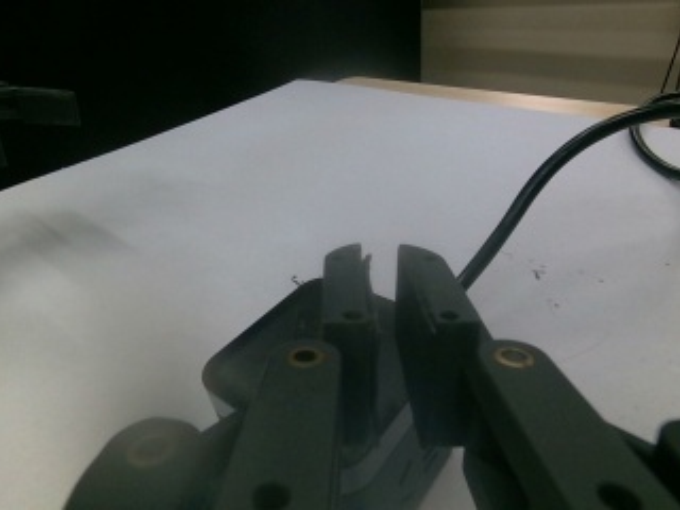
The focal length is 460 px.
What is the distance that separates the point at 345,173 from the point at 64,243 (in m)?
0.222

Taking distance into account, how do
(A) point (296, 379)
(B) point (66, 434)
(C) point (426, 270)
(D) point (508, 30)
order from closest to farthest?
(A) point (296, 379) → (C) point (426, 270) → (B) point (66, 434) → (D) point (508, 30)

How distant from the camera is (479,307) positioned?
22.7 cm

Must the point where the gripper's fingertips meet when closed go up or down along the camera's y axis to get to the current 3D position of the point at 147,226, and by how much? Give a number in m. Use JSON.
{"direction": "up", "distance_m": 0.028}

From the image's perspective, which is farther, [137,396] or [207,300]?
[207,300]

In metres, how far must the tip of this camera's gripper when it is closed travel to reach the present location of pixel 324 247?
0.180

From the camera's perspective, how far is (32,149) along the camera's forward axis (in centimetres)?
68.5

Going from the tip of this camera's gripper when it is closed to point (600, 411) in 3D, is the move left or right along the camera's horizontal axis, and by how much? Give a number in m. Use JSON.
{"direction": "right", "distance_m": 0.089}

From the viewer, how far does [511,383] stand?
0.062 meters

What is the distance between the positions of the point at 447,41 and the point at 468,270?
5.116 ft

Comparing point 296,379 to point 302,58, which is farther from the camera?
point 302,58

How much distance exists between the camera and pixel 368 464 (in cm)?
9.9

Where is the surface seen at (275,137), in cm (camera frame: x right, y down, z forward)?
(-6.6, -12.0, 47.0)

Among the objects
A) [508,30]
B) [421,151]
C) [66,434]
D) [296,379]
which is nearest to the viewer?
[296,379]

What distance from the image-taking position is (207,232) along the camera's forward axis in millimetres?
329

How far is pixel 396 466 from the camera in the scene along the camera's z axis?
0.418 feet

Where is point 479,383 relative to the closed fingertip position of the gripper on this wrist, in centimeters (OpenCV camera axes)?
(1.1, 1.2, -4.6)

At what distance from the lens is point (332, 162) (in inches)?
15.61

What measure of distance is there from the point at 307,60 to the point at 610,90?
0.890 metres

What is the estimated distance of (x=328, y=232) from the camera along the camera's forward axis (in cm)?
30.5

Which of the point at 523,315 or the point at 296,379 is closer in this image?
the point at 296,379

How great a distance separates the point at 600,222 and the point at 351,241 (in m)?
0.147

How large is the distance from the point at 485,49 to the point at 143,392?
1.565 m

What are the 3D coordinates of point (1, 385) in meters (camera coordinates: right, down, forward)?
(-0.172, 0.066, 0.232)

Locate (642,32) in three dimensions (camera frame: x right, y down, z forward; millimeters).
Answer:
(796, -584, 1204)

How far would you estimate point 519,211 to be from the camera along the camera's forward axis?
20.2 centimetres

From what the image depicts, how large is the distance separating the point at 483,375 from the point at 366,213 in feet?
0.842
